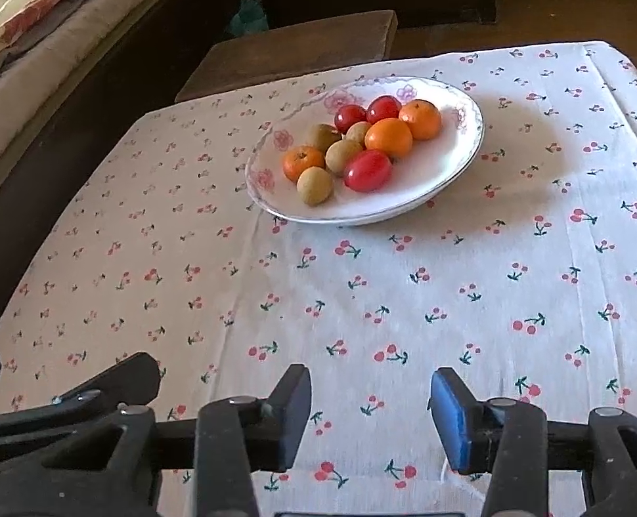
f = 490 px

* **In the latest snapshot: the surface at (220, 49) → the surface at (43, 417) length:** 0.66 m
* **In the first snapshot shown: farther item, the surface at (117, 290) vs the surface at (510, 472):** the surface at (117, 290)
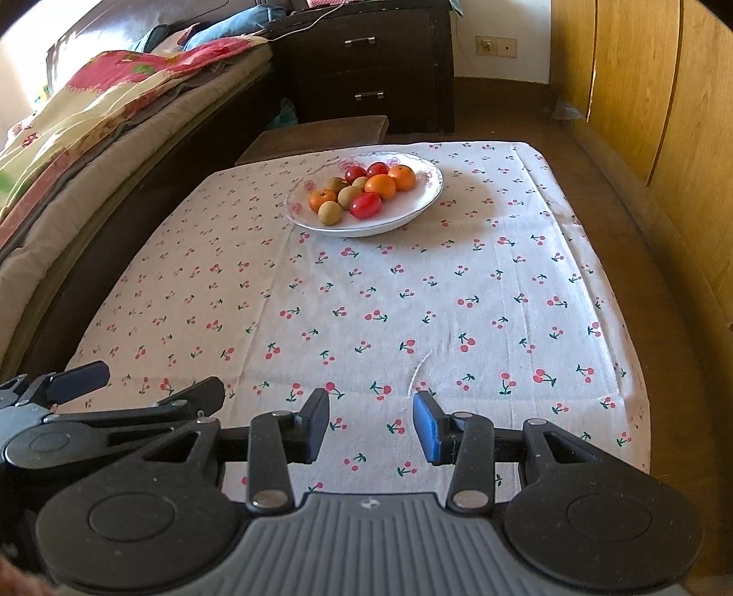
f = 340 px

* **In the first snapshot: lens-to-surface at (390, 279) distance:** 0.31 m
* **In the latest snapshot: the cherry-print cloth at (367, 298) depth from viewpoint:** 0.31 m
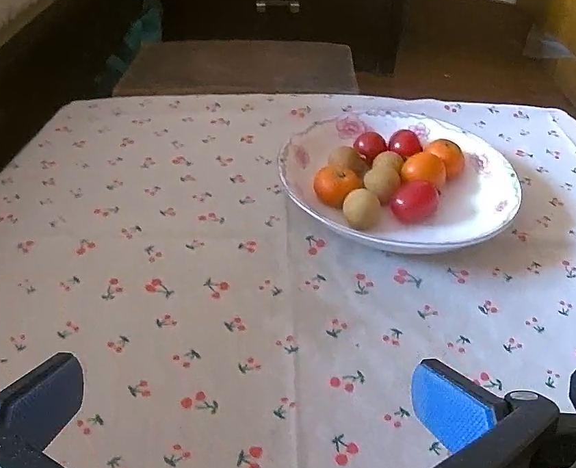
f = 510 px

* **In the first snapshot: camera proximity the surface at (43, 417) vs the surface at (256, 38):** the surface at (43, 417)
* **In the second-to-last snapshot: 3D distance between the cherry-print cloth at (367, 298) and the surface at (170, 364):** 0.20 m
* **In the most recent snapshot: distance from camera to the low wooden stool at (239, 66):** 0.59 m
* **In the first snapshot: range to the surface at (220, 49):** 0.67 m
